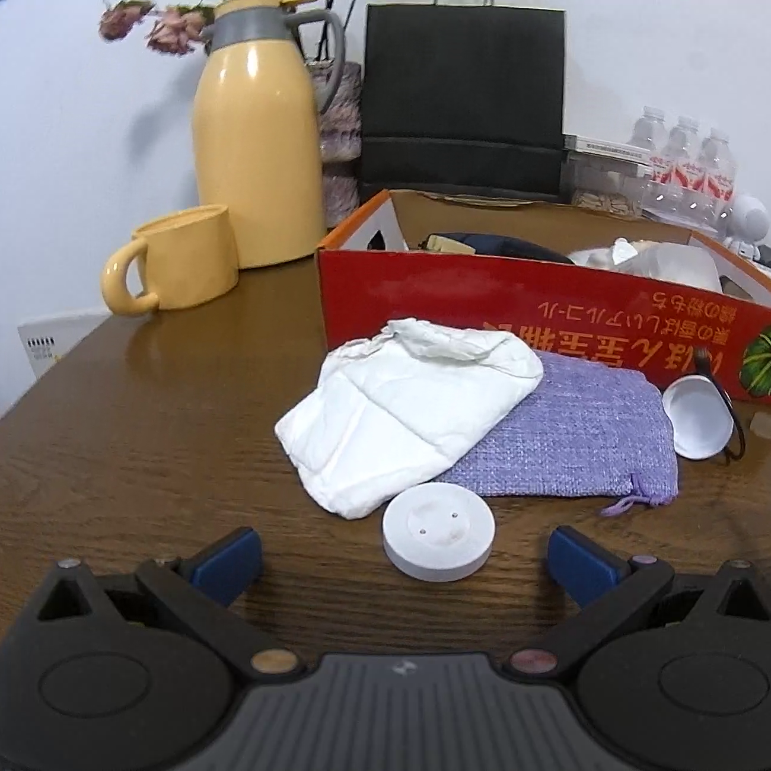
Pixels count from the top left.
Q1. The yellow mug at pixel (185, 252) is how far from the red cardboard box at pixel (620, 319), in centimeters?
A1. 33.4 cm.

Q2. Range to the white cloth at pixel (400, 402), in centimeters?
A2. 18.5 cm.

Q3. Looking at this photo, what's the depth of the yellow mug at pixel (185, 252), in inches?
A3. 12.6 in.

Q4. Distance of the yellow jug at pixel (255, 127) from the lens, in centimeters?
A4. 33.4 cm.

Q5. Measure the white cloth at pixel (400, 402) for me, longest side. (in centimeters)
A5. 11.6 cm.

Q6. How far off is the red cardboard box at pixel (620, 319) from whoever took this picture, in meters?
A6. 0.215 m.

